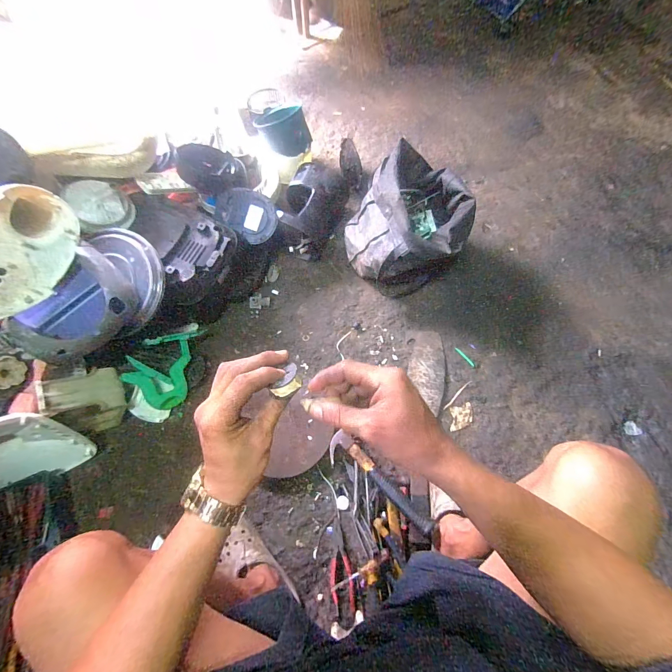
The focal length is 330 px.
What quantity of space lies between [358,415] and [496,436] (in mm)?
681

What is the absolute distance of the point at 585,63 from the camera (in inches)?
51.47

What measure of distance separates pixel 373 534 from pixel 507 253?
0.889 meters

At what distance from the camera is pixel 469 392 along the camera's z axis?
34.16 inches

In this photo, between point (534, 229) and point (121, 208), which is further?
point (534, 229)

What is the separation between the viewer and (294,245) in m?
0.995

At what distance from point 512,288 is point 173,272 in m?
0.940

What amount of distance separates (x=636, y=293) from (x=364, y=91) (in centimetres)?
124.2

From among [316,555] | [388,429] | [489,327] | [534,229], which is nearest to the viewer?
[388,429]

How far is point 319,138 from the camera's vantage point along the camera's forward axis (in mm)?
1256

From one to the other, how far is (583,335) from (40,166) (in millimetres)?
1370

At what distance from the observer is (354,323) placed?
37.99 inches

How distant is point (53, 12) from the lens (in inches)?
57.18

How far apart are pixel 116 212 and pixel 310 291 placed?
0.523 m

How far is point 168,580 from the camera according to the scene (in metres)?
0.284

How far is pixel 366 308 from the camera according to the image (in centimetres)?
98.4

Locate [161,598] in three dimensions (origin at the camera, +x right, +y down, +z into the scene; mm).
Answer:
(-151, 227, 281)

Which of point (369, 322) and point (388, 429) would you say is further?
point (369, 322)

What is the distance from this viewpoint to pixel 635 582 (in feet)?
0.877

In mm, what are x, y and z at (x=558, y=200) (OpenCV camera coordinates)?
(750, -457, 1098)

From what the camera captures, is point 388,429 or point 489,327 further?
point 489,327

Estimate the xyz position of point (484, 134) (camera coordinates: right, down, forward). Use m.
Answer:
(0.569, -0.771, 1.244)

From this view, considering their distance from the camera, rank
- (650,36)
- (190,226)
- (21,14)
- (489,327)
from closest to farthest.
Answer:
(190,226) → (489,327) → (650,36) → (21,14)
